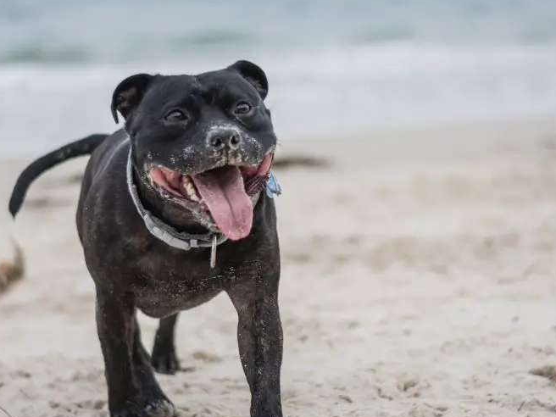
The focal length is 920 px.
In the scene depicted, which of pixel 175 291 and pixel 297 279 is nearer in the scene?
pixel 175 291

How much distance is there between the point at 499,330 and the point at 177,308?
6.98 feet

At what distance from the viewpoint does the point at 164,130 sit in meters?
3.62

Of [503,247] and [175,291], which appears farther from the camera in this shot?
[503,247]

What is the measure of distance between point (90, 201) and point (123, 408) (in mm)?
988

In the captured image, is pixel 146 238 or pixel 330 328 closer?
pixel 146 238

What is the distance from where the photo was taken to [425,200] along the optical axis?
877 centimetres

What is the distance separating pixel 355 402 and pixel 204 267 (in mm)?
1149

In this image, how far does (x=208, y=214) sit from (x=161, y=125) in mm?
440

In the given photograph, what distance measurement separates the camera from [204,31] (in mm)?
27121

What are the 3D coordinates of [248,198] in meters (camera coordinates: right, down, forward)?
(-0.11, -0.04, 3.53)

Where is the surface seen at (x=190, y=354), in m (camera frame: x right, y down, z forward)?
(-0.53, 0.88, 5.54)

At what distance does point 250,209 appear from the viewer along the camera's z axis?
348cm

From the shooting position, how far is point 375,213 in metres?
8.44

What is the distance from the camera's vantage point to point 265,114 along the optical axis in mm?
3782

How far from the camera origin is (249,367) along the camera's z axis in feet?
12.9

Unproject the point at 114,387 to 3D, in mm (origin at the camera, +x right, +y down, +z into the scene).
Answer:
(-762, 837, 4284)

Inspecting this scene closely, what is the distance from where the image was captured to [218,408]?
456 cm

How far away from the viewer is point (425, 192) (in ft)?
29.4

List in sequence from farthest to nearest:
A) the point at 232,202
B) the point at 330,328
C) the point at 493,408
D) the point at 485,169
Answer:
the point at 485,169 > the point at 330,328 > the point at 493,408 > the point at 232,202

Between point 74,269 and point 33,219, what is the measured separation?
5.39 feet

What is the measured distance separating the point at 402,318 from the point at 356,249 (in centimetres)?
170

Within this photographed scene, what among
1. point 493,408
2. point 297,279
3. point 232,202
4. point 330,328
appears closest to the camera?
point 232,202
